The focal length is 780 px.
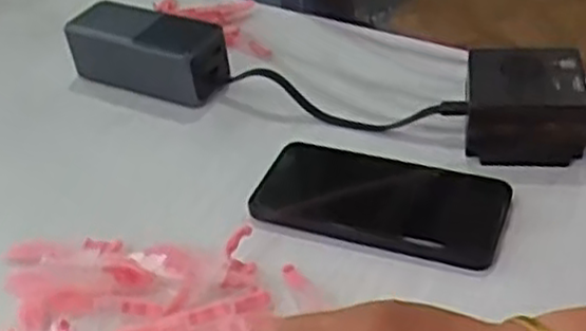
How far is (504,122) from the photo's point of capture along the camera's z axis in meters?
0.521

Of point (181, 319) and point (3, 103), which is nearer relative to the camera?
point (181, 319)

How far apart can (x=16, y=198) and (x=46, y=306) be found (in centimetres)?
12.0

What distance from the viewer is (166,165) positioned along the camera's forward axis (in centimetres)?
56.5

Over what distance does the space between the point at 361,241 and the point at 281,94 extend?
0.510 feet

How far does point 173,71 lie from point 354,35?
178mm

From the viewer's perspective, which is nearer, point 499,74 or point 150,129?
point 499,74

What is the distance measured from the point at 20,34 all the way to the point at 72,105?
16.0 centimetres

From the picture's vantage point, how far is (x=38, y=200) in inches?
21.69

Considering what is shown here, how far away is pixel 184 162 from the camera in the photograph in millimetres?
571

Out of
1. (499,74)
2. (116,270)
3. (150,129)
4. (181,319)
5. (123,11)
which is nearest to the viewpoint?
(181,319)

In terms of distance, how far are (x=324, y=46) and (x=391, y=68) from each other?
0.070 m

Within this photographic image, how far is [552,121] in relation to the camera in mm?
513

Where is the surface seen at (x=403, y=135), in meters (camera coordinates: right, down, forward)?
(0.080, -0.021, 0.568)

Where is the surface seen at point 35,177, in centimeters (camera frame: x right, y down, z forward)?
(-18.4, 0.8, 56.4)

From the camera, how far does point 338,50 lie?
0.718 m

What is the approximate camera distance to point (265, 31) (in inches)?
29.20

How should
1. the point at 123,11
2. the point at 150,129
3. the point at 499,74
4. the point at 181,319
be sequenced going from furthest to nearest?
the point at 123,11, the point at 150,129, the point at 499,74, the point at 181,319

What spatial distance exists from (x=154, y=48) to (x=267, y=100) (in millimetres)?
96

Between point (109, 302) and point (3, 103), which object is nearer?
point (109, 302)

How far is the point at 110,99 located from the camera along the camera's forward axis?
0.633 meters

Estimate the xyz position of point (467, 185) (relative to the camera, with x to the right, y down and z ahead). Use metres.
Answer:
(0.114, 0.013, 0.511)

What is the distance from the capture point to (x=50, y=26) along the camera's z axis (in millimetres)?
734
